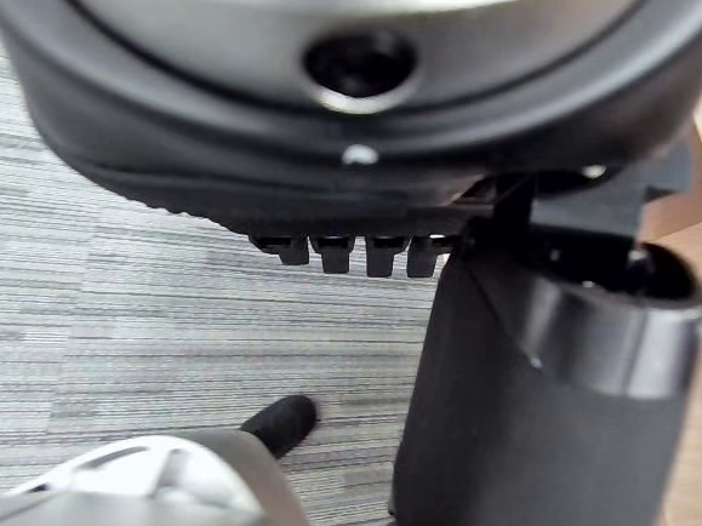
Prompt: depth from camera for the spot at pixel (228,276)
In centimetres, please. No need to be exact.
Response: 56 cm

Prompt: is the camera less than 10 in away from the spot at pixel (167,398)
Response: no

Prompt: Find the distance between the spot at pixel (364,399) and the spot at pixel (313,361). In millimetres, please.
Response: 101 mm

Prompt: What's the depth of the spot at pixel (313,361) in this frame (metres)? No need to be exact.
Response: 0.56 m

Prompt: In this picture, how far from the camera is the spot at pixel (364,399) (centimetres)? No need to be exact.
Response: 56 cm

